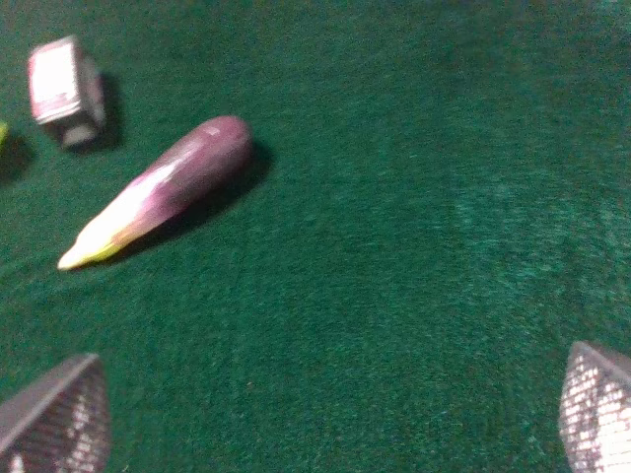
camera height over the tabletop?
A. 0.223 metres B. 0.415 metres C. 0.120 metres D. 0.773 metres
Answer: B.
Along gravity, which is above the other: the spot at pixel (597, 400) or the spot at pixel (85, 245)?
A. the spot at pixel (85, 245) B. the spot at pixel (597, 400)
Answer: B.
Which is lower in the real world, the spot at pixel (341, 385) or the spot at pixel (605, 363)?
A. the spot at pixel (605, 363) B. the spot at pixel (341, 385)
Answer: B.
